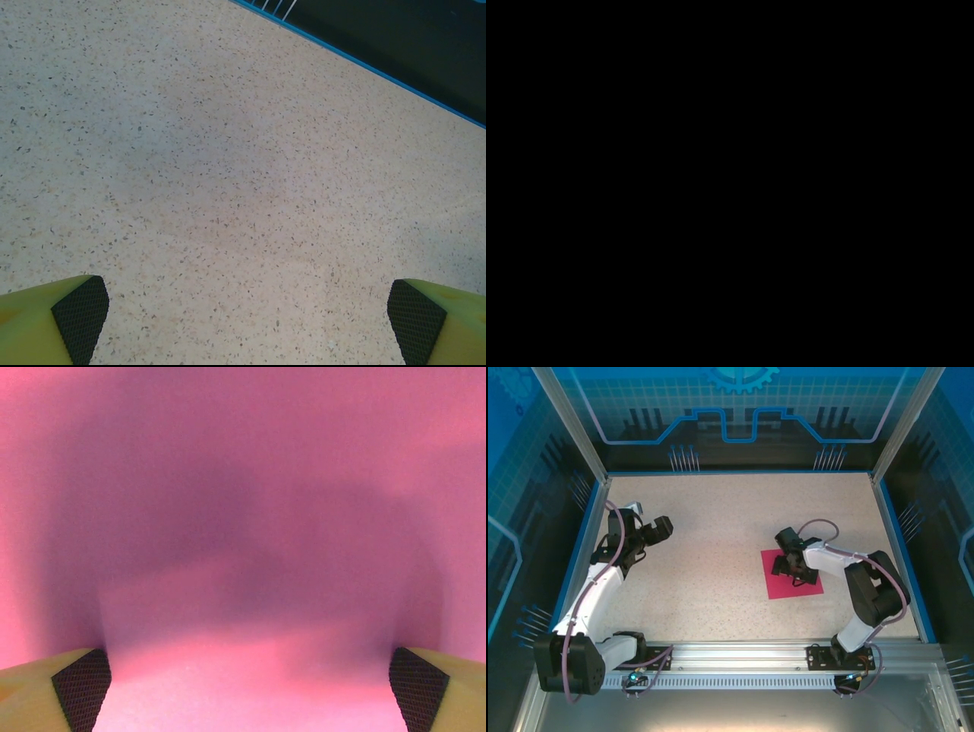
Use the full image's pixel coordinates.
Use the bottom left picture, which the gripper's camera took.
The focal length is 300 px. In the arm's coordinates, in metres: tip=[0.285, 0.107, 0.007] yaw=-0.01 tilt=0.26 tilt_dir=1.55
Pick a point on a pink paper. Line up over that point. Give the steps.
Pink paper: at (242, 519)
Where the gripper would land: (248, 660)
Error right in the image: about 0.000 m
Error up in the image: about 0.044 m
Image right, in the arm's axes = (cos(yaw), sin(yaw)) = (cos(-0.01), sin(-0.01)) = (1.000, -0.010)
Image up, in the arm's axes = (-sin(yaw), cos(yaw)) = (0.010, 1.000)
Move = error right * image right + error up * image up = 0.000 * (1.000, -0.010) + 0.044 * (0.010, 1.000) = (0.000, 0.044) m
Target = tip + move = (0.285, 0.107) + (0.000, 0.044) = (0.285, 0.151) m
Length of the move = sqrt(0.000^2 + 0.044^2) = 0.044 m
Lined up before moving (within 0.02 m)? 0.044 >= 0.02, so no
